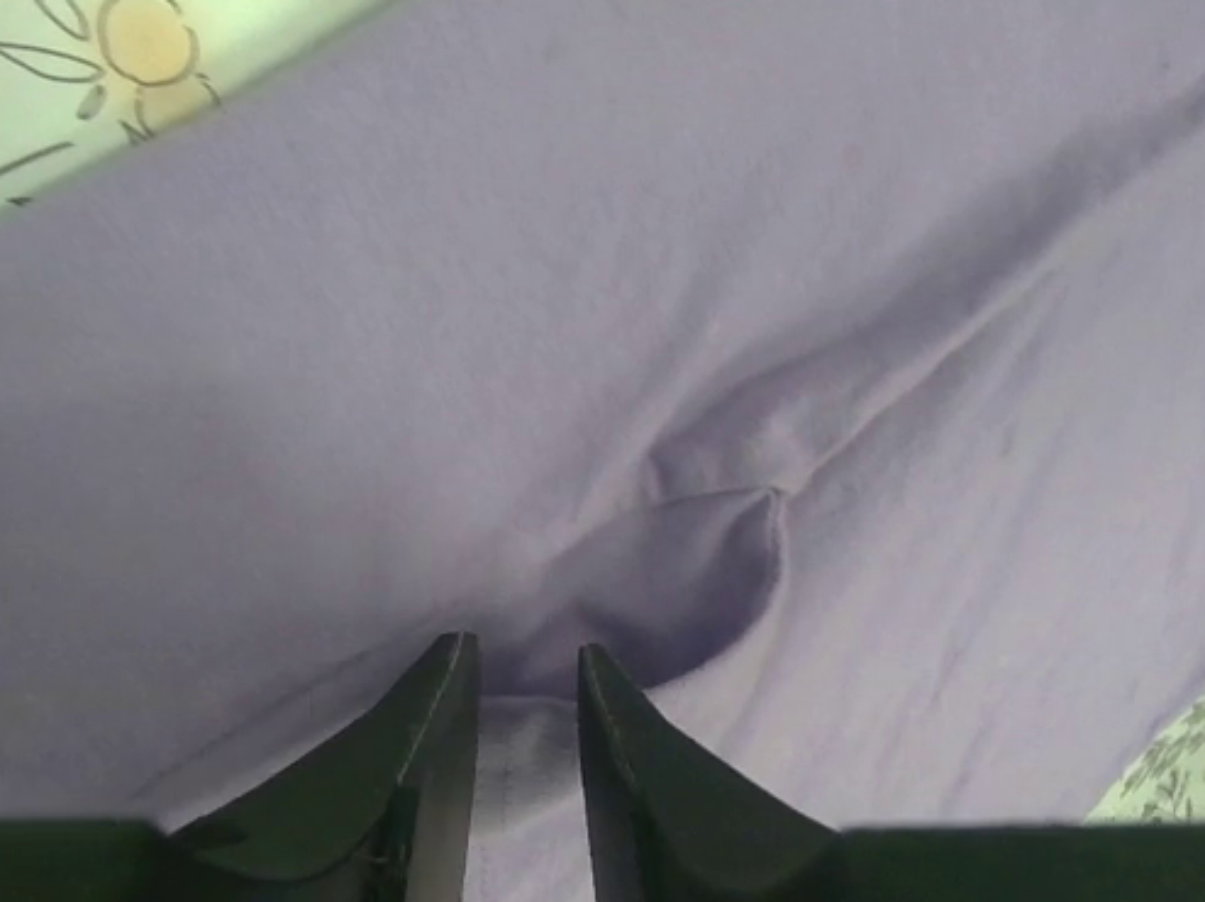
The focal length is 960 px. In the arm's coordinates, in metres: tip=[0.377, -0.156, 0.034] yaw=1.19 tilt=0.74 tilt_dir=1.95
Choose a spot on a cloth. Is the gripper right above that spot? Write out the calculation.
Cloth: pixel (818, 332)
Going straight down, the gripper lands at: (481, 628)
Gap right in the picture ≈ 0.071 m
Gap up in the picture ≈ 0.043 m
Picture right, in the arm's axes = (cos(yaw), sin(yaw)) = (cos(1.19), sin(1.19)) = (0.372, 0.928)
Picture up, in the arm's axes = (-sin(yaw), cos(yaw)) = (-0.928, 0.372)
Move = gap right * picture right + gap up * picture up = 0.071 * (0.372, 0.928) + 0.043 * (-0.928, 0.372) = (-0.013, 0.082) m
New position = tip + move = (0.377, -0.156) + (-0.013, 0.082) = (0.364, -0.074) m
Distance to move = sqrt((-0.013)^2 + 0.082^2) = 0.083 m
Lined up (within 0.02 m)? 0.083 >= 0.02, so no
